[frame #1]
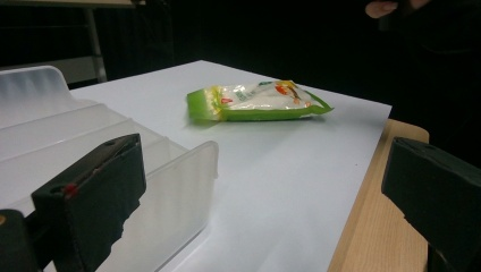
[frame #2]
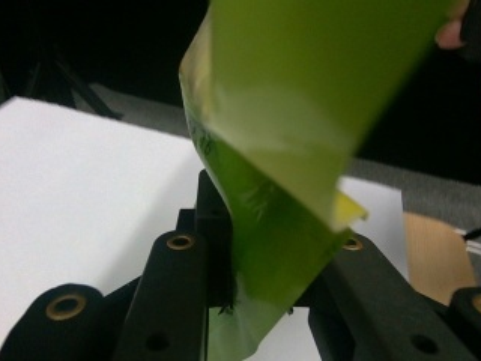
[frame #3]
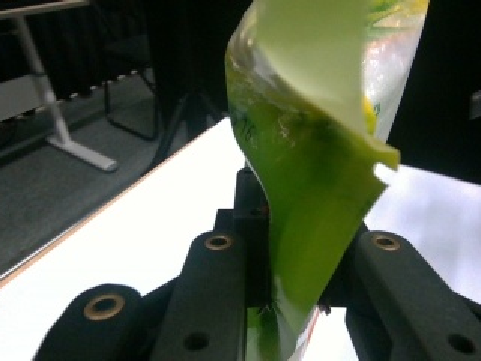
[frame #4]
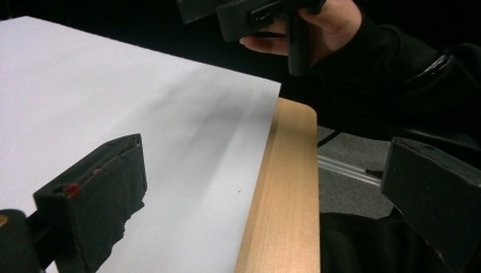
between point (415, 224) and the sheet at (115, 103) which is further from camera The sheet at (115, 103)
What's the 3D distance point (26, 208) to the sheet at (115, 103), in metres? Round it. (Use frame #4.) 0.16 m
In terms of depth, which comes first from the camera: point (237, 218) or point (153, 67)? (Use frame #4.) Point (237, 218)
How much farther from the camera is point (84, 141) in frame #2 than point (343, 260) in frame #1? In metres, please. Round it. 0.18 m
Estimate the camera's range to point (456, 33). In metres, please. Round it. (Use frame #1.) 0.31 m
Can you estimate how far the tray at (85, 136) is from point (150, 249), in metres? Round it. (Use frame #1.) 0.12 m
